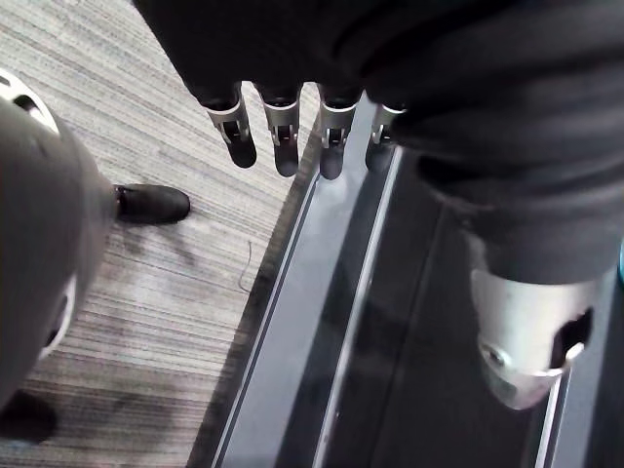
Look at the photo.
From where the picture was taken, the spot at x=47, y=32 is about 0.462 m away.
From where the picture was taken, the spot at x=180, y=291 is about 0.562 m away.
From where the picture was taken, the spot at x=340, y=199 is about 0.583 m away.
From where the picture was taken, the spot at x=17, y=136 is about 0.162 m away.
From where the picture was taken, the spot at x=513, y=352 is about 0.094 m away.
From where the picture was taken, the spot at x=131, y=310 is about 0.522 m away.
